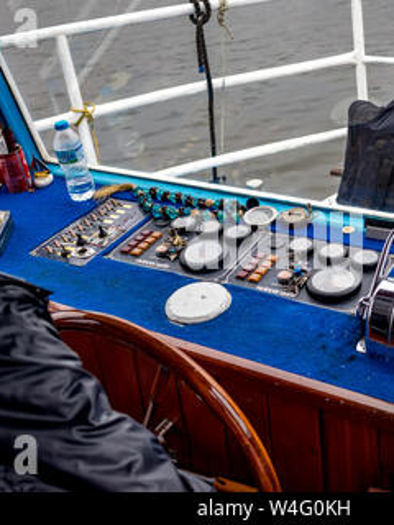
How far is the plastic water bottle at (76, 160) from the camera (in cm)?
199.6
